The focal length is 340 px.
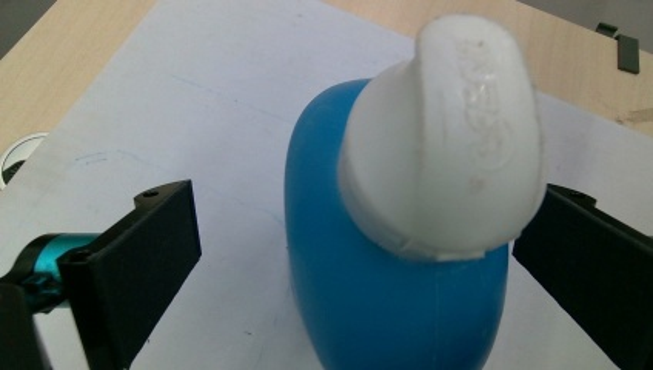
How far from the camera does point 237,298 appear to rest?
0.22 m

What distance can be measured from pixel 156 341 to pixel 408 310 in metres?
0.20

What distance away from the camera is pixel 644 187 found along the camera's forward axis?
0.885 feet

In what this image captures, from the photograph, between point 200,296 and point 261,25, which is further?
point 261,25

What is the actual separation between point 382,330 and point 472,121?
0.146 ft

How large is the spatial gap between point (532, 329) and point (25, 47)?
1.477 ft

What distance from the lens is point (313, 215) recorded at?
0.229ft

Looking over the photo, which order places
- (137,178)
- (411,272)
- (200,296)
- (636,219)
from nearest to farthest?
(411,272)
(200,296)
(137,178)
(636,219)

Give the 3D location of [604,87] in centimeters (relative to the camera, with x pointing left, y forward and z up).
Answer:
(-27.1, 32.3, 9.5)

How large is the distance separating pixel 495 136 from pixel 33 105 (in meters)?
0.34

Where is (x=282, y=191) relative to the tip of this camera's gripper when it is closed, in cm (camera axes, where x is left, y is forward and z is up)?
(4.1, 12.8, 0.3)

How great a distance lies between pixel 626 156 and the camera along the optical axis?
0.28 metres

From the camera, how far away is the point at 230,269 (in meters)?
0.22

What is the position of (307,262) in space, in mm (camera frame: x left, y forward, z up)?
(4, 71, -17)

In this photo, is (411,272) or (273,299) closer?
(411,272)

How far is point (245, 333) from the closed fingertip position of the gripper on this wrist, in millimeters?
144

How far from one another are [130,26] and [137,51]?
0.05 meters

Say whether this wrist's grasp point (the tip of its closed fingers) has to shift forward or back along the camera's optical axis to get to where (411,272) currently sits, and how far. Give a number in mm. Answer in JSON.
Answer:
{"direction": "back", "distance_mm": 51}

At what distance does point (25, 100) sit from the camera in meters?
0.26

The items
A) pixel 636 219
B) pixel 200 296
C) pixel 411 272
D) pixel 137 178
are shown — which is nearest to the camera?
pixel 411 272

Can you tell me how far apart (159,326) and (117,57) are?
20.6 cm

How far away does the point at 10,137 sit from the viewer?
254 mm

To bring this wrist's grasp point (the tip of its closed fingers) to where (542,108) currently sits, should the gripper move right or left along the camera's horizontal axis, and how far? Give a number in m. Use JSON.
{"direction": "right", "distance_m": 0.175}

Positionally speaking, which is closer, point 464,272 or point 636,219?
point 464,272

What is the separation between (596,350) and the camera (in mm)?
228

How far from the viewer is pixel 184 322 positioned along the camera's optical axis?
210 mm

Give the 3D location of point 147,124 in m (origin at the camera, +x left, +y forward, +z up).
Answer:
(0.134, 0.248, 0.045)
